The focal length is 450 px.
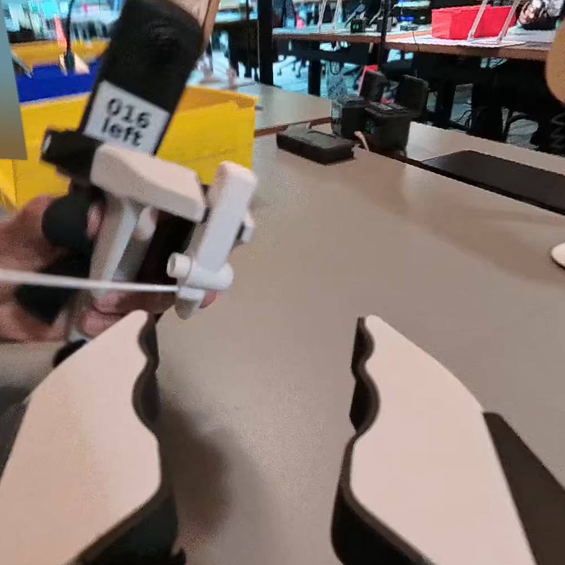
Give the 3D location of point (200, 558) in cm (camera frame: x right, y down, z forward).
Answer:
(-3.8, 12.6, 18.7)

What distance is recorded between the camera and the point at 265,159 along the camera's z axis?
0.71 meters

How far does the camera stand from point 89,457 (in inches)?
2.92

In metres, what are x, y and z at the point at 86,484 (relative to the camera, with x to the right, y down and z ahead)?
(-0.033, 0.034, 0.069)

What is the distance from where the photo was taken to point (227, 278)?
0.17 meters

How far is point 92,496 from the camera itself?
67 mm

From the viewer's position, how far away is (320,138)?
2.390 feet

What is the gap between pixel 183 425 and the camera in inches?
10.08

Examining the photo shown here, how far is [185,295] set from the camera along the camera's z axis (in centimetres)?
16.3

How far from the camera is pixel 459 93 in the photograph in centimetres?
312.0

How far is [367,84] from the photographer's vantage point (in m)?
0.80

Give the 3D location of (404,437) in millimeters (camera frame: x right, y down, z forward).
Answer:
(23, 30, 84)
